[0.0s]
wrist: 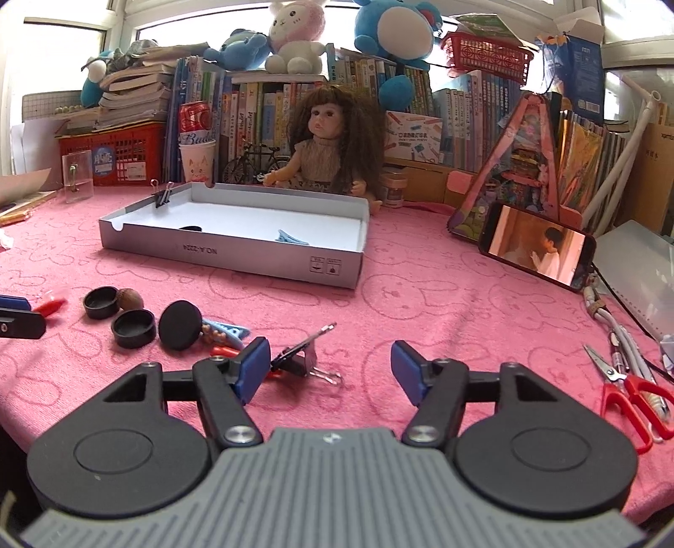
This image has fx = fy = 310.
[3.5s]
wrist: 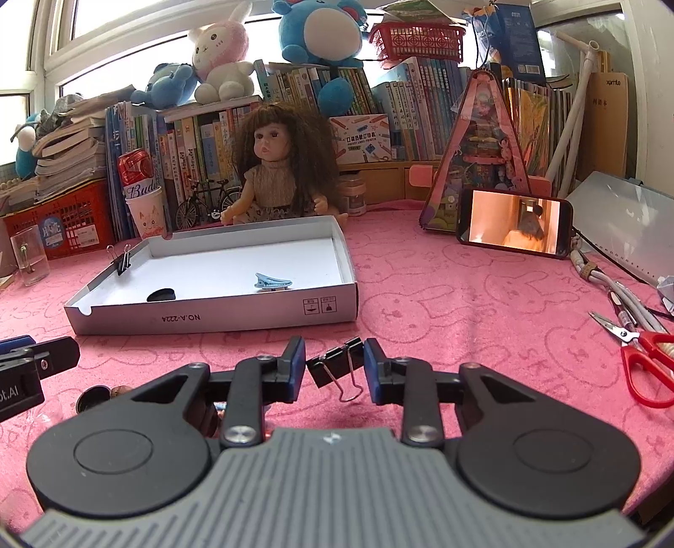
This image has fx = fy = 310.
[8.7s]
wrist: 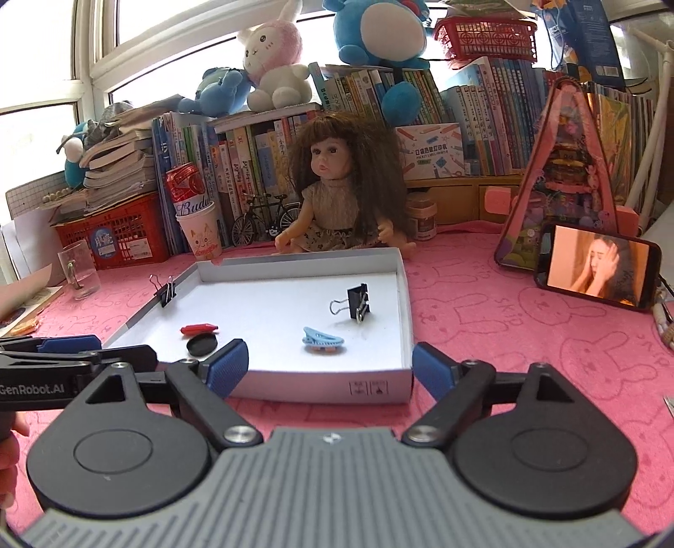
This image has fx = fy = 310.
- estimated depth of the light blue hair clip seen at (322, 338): 28.0 cm
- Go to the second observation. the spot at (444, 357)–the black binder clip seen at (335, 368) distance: 10.2 cm
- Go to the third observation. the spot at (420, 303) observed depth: 33.6 cm
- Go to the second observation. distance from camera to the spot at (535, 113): 52.7 cm
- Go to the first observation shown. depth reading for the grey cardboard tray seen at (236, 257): 27.9 cm
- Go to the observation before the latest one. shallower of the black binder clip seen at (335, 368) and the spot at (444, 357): The black binder clip seen at (335, 368)
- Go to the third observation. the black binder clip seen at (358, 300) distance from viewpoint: 31.2 cm
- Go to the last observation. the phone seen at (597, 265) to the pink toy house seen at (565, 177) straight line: 11.2 cm
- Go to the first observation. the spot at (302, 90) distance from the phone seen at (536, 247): 53.7 cm
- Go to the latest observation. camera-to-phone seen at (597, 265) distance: 26.4 cm
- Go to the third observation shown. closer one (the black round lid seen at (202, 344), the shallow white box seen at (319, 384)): The shallow white box
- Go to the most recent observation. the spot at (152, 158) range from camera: 53.9 cm
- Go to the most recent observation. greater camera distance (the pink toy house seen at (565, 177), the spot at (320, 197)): The spot at (320, 197)
